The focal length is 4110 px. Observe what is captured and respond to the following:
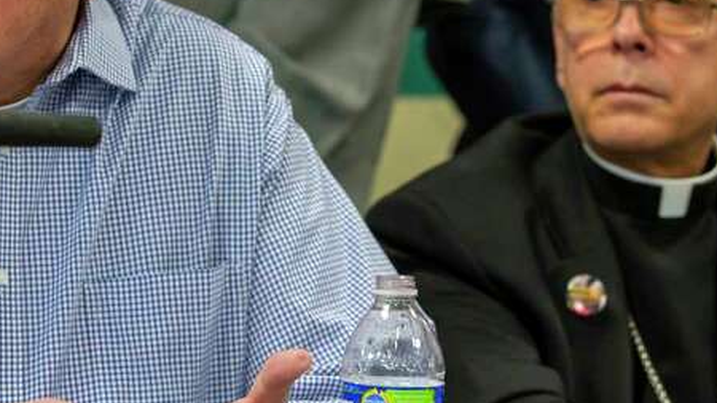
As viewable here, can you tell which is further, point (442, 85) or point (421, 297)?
point (442, 85)

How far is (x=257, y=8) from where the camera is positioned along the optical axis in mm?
7724

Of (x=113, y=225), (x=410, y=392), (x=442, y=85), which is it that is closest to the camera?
(x=410, y=392)

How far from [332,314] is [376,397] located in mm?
1033

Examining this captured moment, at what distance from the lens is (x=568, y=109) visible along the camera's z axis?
25.8 feet

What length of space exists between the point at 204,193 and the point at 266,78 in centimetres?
35

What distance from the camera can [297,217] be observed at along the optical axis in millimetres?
5652

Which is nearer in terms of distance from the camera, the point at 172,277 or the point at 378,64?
the point at 172,277

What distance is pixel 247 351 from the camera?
18.4ft

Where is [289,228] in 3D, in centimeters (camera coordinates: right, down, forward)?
(-9, 4, 563)

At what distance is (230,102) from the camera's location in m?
5.77

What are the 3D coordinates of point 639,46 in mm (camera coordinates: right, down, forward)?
(477, -262, 6976)

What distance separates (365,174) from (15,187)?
2.63 metres

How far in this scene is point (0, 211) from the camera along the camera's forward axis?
209 inches

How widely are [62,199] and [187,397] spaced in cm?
31

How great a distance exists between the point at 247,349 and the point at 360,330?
45cm

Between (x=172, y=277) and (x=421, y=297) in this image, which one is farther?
(x=421, y=297)

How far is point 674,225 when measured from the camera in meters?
7.10

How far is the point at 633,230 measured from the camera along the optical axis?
707cm

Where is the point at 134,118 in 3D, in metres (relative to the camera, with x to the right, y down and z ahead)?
(-0.31, -0.11, 5.65)

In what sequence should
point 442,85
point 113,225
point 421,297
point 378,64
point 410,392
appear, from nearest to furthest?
point 410,392 → point 113,225 → point 421,297 → point 378,64 → point 442,85

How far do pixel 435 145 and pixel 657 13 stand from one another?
2.98m

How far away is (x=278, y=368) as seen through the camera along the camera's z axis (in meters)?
4.26
